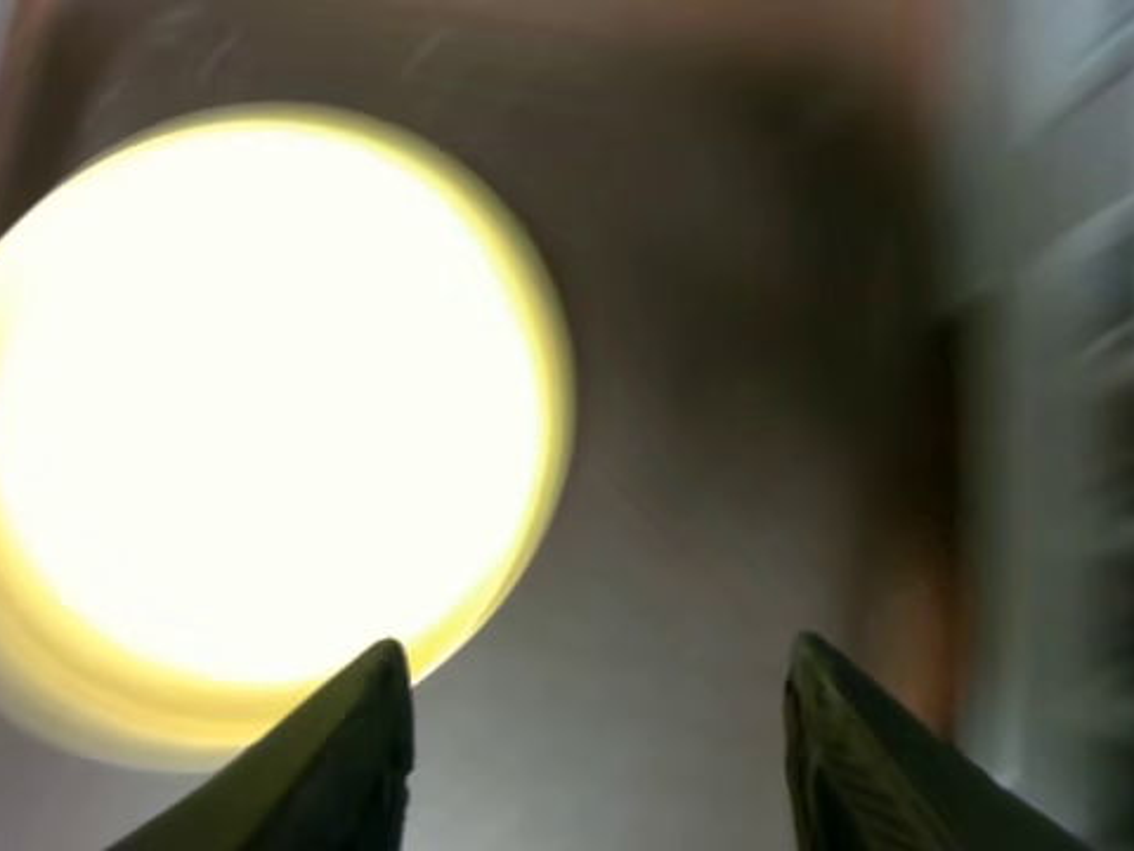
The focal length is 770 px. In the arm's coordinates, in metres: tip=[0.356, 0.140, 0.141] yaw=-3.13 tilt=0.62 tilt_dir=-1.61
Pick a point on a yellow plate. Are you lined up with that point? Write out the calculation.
Yellow plate: pixel (230, 459)
Where the gripper would land if lowered straight down: (569, 622)
Gap right in the picture ≈ -0.107 m
Gap up in the picture ≈ 0.049 m
Picture right, in the arm's axes = (cos(yaw), sin(yaw)) = (cos(-3.13), sin(-3.13)) = (-1.000, -0.012)
Picture up, in the arm's axes = (-sin(yaw), cos(yaw)) = (0.012, -1.000)
Move = gap right × picture right + gap up × picture up = -0.107 × (-1.000, -0.012) + 0.049 × (0.012, -1.000) = (0.108, -0.048) m
Target = tip + move = (0.356, 0.140) + (0.108, -0.048) = (0.464, 0.092) m
Distance to move = √(0.108² + (-0.048)²) = 0.118 m
Lined up (within 0.02 m)? 0.118 ≥ 0.02, so no
